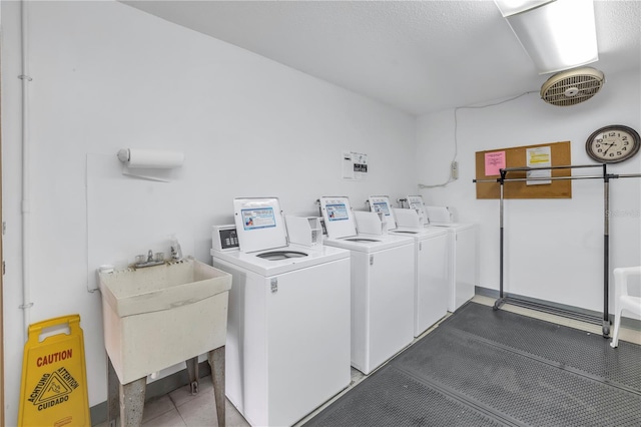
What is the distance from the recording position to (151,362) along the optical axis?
4.18 ft

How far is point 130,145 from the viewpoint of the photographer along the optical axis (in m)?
1.73

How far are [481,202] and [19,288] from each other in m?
4.16

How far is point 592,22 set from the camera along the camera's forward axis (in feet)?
5.79

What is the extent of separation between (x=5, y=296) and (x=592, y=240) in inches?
177

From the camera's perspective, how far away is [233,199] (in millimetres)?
2109

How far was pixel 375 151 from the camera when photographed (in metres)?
3.44

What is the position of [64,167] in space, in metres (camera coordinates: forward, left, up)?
(1.52, 1.37, 0.24)

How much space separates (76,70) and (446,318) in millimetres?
3461

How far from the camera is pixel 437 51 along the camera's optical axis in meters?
2.26

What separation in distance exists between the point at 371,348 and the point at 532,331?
1706 millimetres

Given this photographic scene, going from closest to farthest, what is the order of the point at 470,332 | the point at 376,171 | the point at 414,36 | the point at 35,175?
the point at 35,175 < the point at 414,36 < the point at 470,332 < the point at 376,171

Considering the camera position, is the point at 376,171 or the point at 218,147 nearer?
the point at 218,147

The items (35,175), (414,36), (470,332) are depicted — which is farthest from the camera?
(470,332)

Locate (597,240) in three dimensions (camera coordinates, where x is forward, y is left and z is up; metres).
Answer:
(2.82, -2.75, -0.26)

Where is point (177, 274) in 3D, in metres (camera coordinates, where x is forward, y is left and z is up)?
(1.80, 0.91, -0.38)

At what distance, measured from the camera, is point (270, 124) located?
239 centimetres

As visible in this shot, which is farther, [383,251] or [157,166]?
[383,251]

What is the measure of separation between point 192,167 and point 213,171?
0.15 meters

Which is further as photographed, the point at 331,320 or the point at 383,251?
the point at 383,251

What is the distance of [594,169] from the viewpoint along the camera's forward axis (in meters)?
2.84

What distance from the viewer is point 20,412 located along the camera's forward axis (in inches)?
53.6

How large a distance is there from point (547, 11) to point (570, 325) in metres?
2.71
